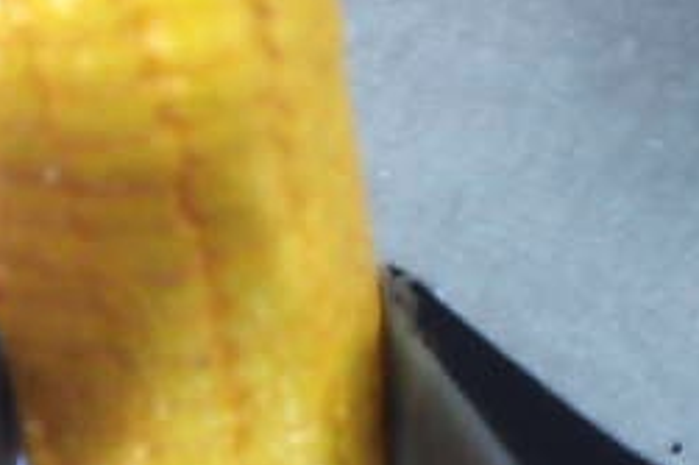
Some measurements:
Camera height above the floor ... 293 millimetres
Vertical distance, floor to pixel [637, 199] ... 0 millimetres
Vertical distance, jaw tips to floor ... 165 millimetres
